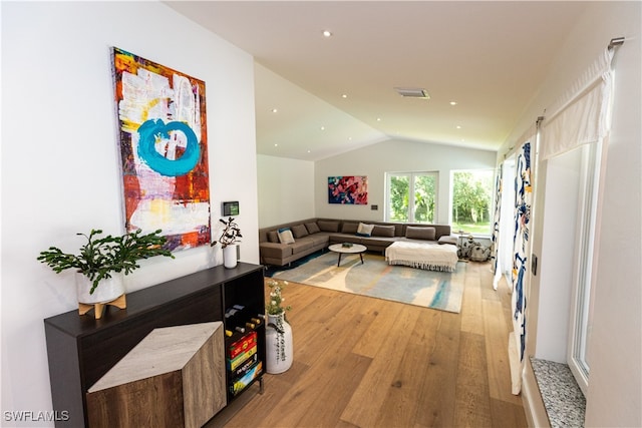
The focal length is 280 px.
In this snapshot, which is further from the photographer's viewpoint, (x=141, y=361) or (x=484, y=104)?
(x=484, y=104)

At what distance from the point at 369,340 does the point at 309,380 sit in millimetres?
870

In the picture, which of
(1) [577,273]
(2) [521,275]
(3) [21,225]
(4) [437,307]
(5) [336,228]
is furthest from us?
(5) [336,228]

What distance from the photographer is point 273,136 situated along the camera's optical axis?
17.1ft

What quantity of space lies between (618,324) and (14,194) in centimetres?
228

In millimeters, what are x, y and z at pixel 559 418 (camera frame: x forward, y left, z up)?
(1385, -1158, -994)

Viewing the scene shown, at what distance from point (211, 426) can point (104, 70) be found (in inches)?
88.1

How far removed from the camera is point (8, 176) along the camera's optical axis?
46.1 inches

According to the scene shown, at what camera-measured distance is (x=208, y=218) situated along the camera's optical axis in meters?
2.05

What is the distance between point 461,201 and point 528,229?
4.85 metres

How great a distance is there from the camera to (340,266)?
5750 millimetres

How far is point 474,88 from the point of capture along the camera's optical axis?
2535 millimetres

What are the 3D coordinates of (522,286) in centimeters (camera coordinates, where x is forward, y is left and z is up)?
(251, -177, -64)

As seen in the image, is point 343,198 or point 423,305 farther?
point 343,198

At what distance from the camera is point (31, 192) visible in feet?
4.05

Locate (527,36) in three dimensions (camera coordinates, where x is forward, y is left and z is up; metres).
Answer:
(1.59, -1.15, 0.99)

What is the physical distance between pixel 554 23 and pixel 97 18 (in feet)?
7.58

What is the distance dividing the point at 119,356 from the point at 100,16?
1.69 metres

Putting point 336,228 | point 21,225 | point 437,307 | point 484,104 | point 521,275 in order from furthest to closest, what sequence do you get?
point 336,228 > point 437,307 > point 484,104 > point 521,275 > point 21,225

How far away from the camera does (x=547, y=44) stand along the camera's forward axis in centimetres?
167

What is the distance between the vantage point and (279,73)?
9.46 feet

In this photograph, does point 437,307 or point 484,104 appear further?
point 437,307

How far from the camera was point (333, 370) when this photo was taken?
2488 mm
